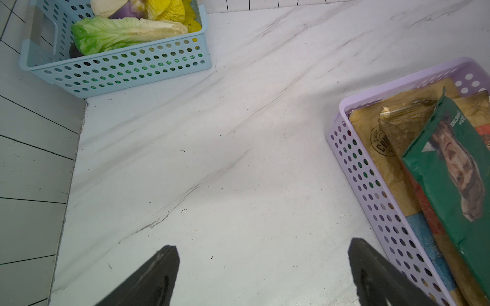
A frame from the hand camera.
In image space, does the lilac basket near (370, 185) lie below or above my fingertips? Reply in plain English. In the shot, the lilac basket near (370, 185) is above the fingertips.
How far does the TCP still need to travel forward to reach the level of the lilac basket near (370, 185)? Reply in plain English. Approx. 132 millimeters.
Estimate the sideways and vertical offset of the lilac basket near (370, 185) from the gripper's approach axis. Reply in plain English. Move 167 millimeters to the right and 58 millimeters down.
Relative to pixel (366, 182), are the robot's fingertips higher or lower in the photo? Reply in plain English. In the photo, the robot's fingertips appear lower than pixel (366, 182).
